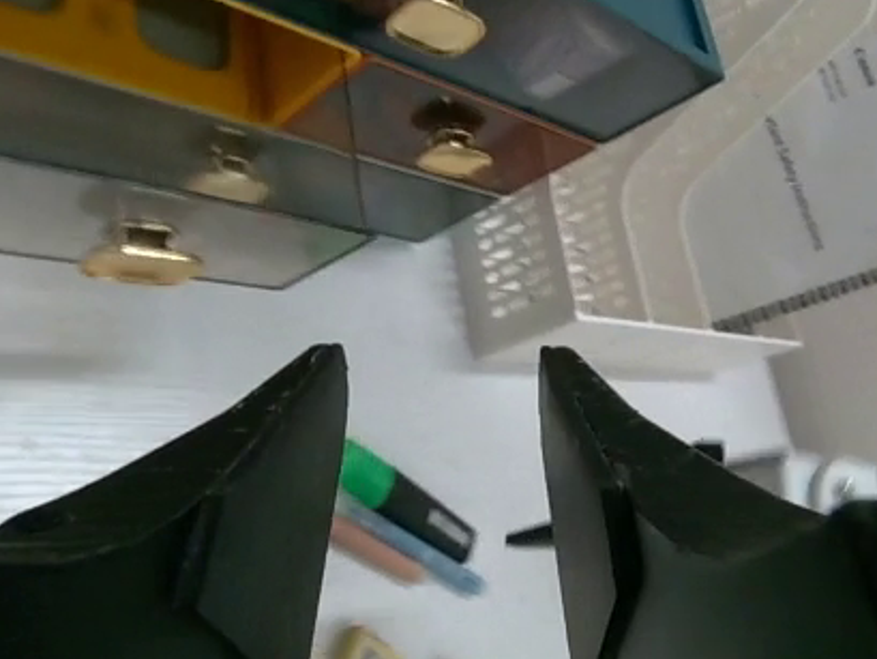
**Give me the side offset to the shiny gold-coloured knob located at (136, 254), measured from the fingertips. (in mm)**
Left 101mm

**Depth estimate for the blue pen, please. (in mm)**
477mm

**Determine the axial distance between the fingertips and the shiny gold-coloured knob located at (136, 254). (in mm)**
93mm

